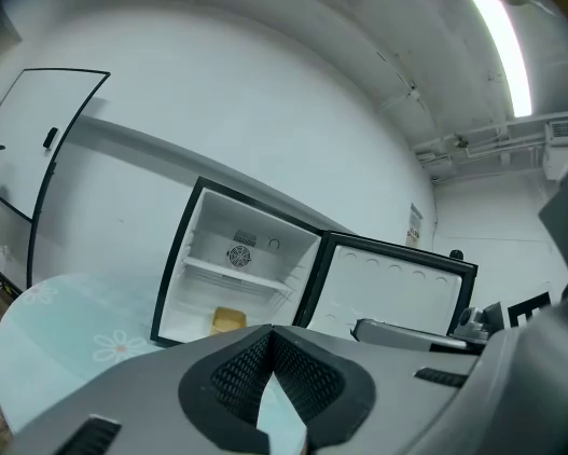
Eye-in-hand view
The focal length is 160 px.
### closer to camera: the small notice near [415, 224] or the wall near [253, 115]?
The wall.

### closer to camera: point [321, 198] or point [261, 224]?
Point [261, 224].

### closer to camera: point [253, 293] or point [168, 279]?
Point [168, 279].

### closer to camera: point [293, 154] or point [236, 147]?
Point [236, 147].

### i need the depth for point [360, 263]
Give it in centimetres. A rough figure will do.
41 centimeters.

### Can you estimate how far the small notice near [415, 224] is from the wall near [253, 115] in centimetres? A rough figure will do.
217 centimeters.

